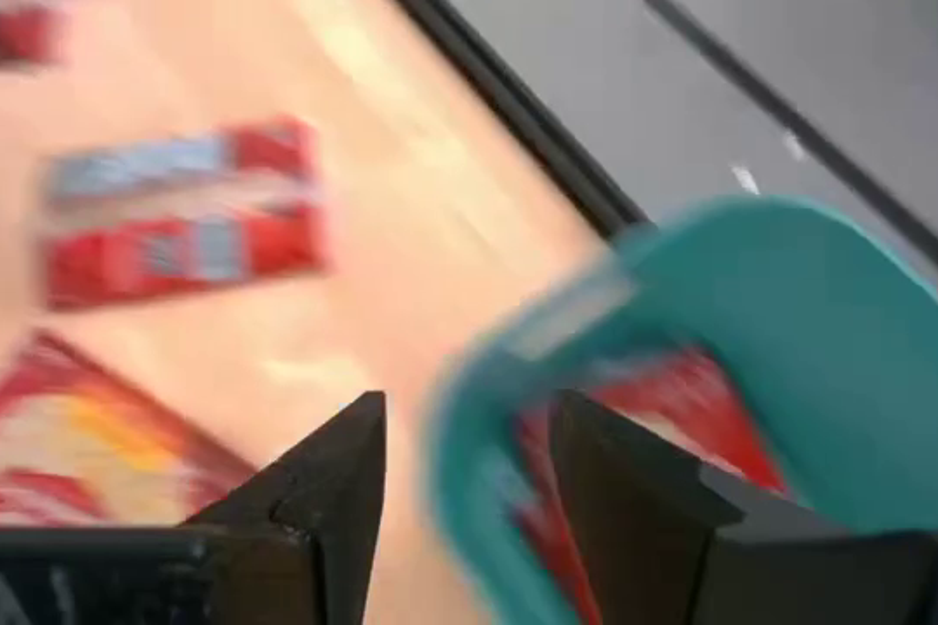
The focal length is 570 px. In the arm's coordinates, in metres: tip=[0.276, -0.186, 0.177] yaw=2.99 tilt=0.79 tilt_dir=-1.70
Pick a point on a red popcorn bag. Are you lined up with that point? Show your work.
Red popcorn bag: at (58, 450)
Where the gripper would land if lowered vertically: (440, 501)
Gap right in the image ≈ -0.183 m
Gap up in the image ≈ 0.025 m
Image right, in the arm's axes = (cos(yaw), sin(yaw)) = (cos(2.99), sin(2.99)) = (-0.989, 0.151)
Image up, in the arm's axes = (-sin(yaw), cos(yaw)) = (-0.151, -0.989)
Move = gap right × image right + gap up × image up = -0.183 × (-0.989, 0.151) + 0.025 × (-0.151, -0.989) = (0.177, -0.052) m
Target = tip + move = (0.276, -0.186) + (0.177, -0.052) = (0.453, -0.238) m
Distance to move = √(0.177² + (-0.052)²) = 0.184 m
Lined up (within 0.02 m)? 0.184 ≥ 0.02, so no
